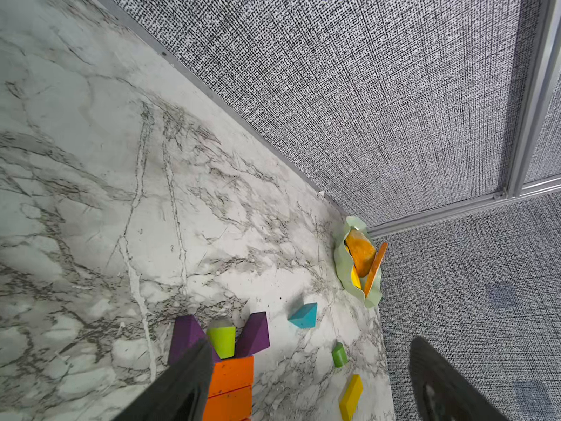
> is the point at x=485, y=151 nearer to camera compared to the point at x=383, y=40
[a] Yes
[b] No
[b]
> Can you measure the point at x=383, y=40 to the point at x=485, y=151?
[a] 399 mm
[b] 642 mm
[a]
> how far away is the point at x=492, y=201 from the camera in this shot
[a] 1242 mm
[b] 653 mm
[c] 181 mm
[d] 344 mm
[b]
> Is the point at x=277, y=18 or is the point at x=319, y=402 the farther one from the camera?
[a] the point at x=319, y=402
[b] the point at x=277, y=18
[a]
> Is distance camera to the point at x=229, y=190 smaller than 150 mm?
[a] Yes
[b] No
[b]
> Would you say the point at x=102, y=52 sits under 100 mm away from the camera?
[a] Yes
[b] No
[b]
